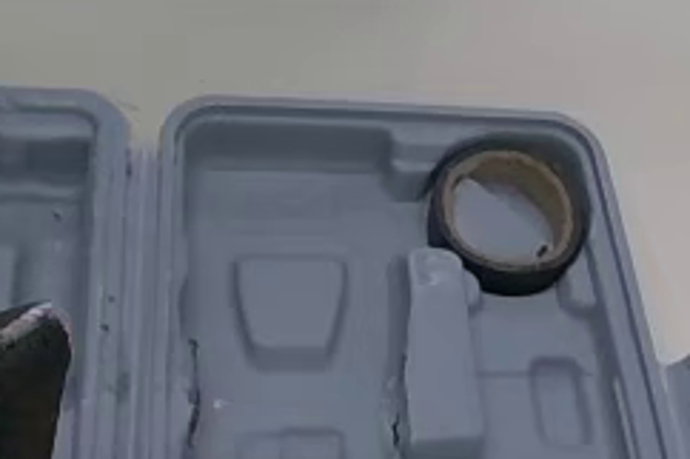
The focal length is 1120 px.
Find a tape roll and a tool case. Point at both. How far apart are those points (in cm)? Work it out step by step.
Tape roll: at (494, 163), depth ≈ 30.3 cm
Tool case: at (323, 449), depth ≈ 25.8 cm
Offset in the image plane ≈ 8.3 cm
Depth offset = 30.3 - 25.8 = 4.5 cm
Straight-line distance = sqrt(offset in the image plane^2 + depth offset^2) = sqrt(8.3^2 + 4.5^2) = 9.4 cm
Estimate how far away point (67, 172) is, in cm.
28.2
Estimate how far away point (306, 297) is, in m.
0.28
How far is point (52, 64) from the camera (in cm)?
31.4
